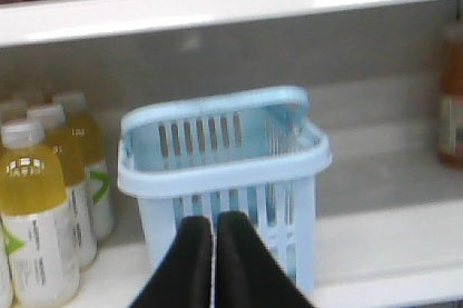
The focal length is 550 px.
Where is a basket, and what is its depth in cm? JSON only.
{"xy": [244, 152], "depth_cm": 71.4}
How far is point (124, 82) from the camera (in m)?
0.851
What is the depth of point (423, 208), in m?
0.697
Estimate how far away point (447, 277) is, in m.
0.570
